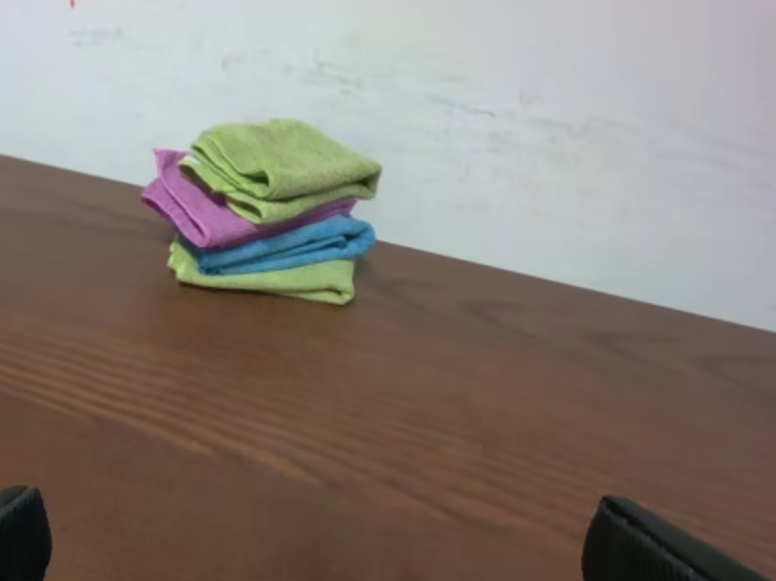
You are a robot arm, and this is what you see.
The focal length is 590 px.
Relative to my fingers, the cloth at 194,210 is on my left.
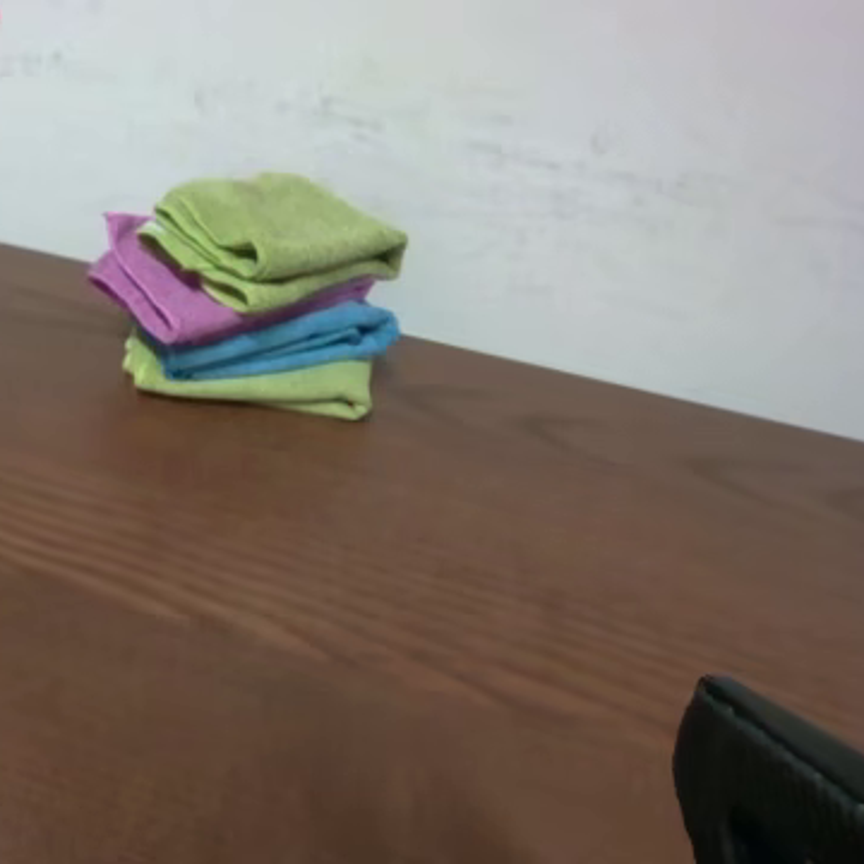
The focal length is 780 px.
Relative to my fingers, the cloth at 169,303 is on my left.
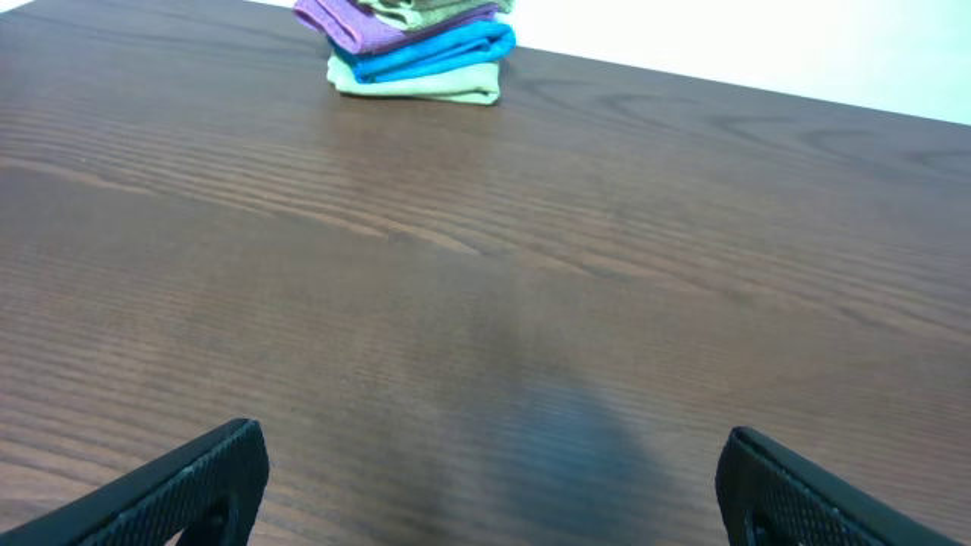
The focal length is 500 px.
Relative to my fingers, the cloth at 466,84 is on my left.
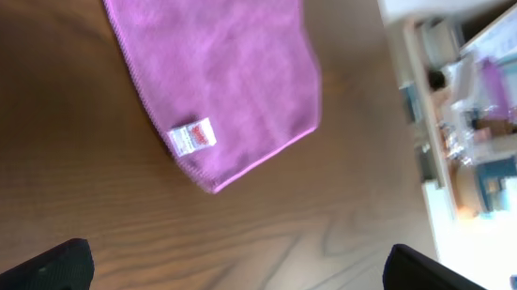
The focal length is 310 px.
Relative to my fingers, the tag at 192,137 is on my left.
